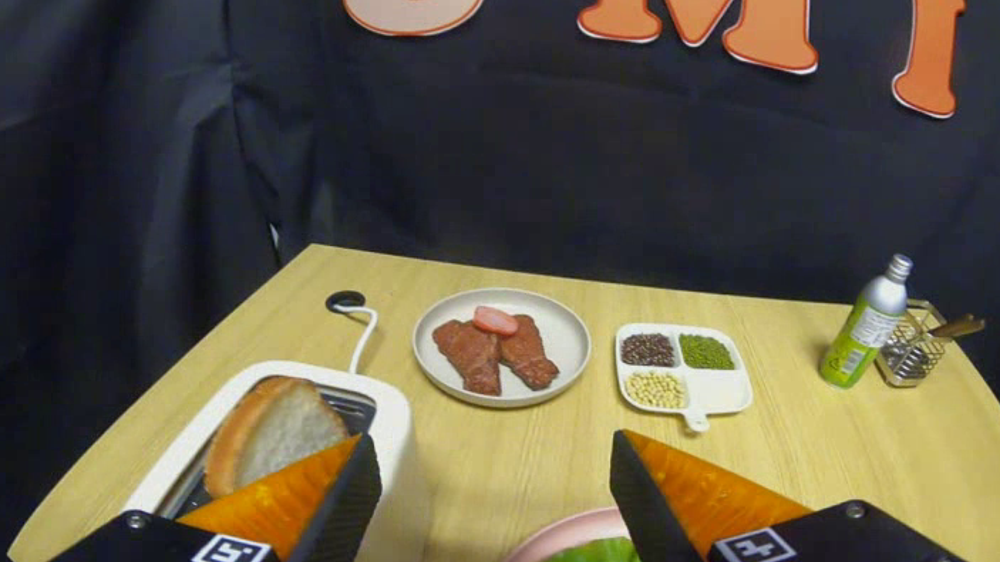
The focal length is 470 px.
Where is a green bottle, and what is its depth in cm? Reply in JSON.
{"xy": [865, 327], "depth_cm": 41.4}
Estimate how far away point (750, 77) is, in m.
0.576
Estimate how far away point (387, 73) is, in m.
0.749
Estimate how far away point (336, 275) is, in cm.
67.5
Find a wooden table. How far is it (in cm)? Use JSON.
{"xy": [854, 461], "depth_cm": 34.3}
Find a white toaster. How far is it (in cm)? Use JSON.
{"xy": [394, 561], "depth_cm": 21.6}
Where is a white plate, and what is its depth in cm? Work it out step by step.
Position in the image: (431, 354)
Endpoints: (414, 347), (591, 347)
Size in the image = 591 - 414 = 177 px
True size ~ 20.3 cm
Depth = focal length * true size / size in the image = 470 * 20.3 / 177 = 53.9 cm
